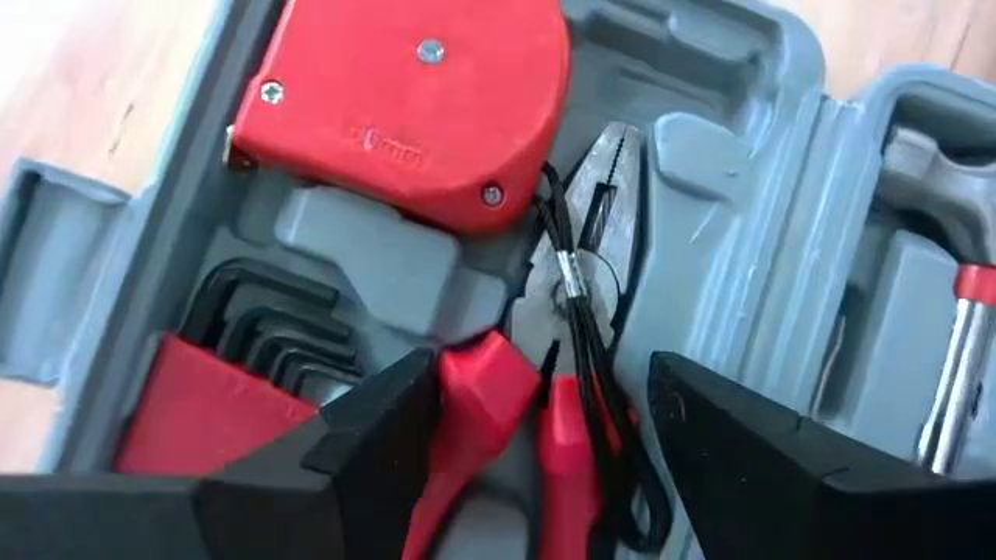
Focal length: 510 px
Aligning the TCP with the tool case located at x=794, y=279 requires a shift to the right.
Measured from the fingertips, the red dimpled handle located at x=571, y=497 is 0.026 m away.
